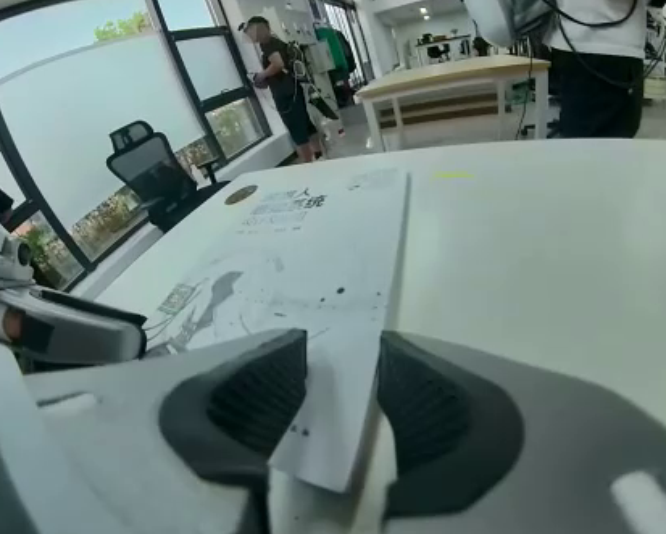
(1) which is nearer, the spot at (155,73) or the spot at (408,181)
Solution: spot at (408,181)
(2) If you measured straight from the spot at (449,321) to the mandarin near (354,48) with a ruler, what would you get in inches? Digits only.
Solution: No mandarin in this image
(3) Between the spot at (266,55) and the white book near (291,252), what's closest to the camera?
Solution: white book near (291,252)
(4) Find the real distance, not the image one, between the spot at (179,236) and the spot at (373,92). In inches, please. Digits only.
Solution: 45.3
